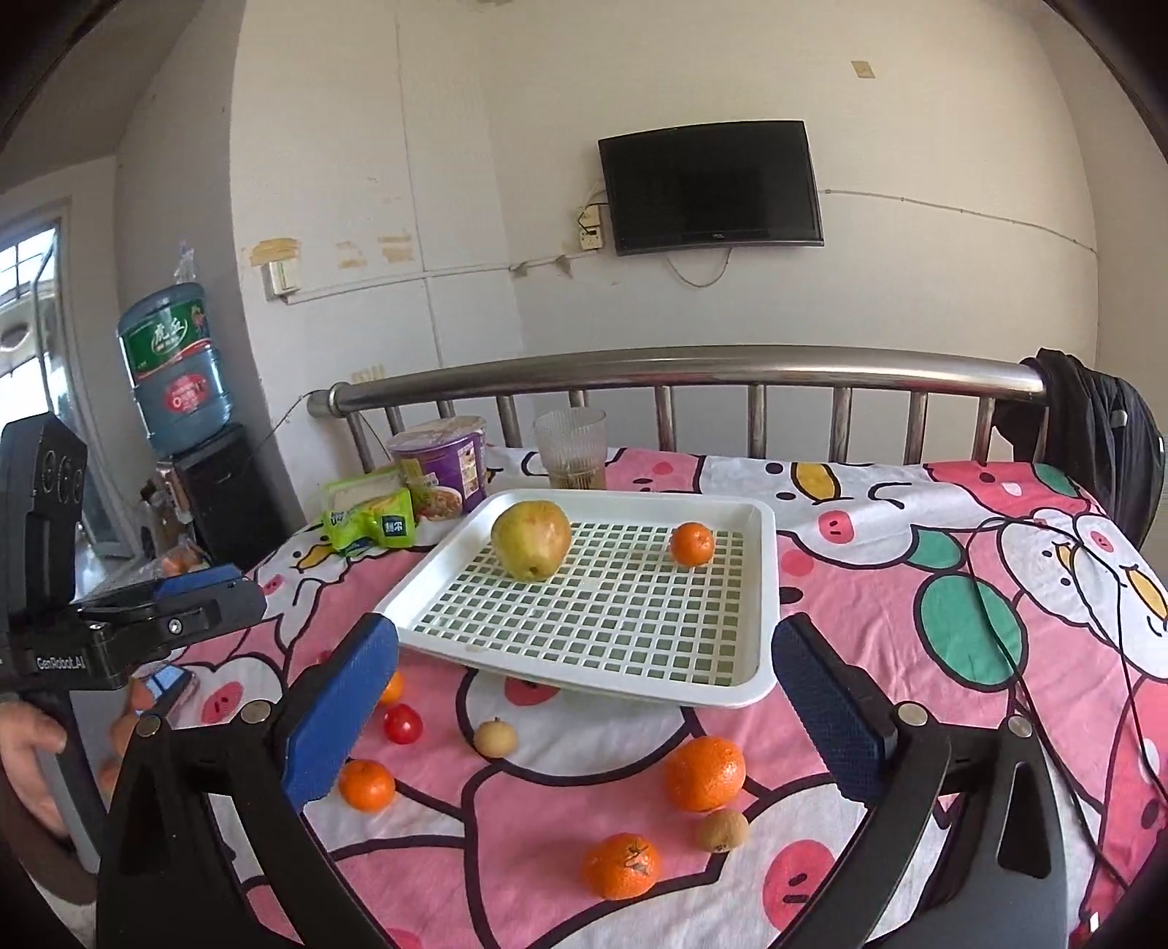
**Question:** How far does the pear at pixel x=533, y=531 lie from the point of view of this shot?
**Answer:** Approximately 378 mm.

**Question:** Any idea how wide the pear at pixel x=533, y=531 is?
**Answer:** 70 mm, roughly.

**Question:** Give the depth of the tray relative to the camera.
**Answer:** Around 340 mm.

